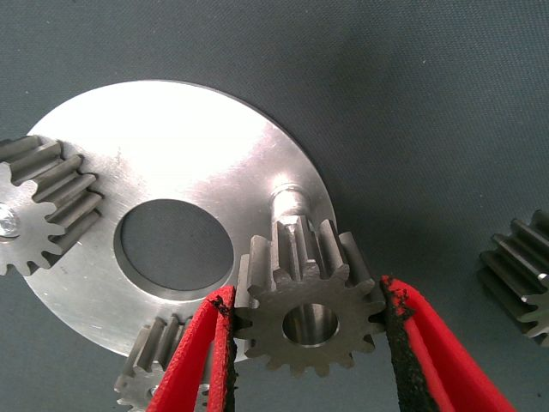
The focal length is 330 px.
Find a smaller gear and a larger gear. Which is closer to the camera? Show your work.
Smaller gear: at (515, 275), depth ≈ 13.3 cm
Larger gear: at (310, 296), depth ≈ 8.1 cm
Compare the depths: 8.1 < 13.3
Closer: larger gear
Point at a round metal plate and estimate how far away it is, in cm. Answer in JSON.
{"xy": [157, 139], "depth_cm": 11.7}
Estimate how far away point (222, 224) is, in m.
0.132
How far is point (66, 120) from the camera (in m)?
0.114
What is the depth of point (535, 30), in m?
0.113
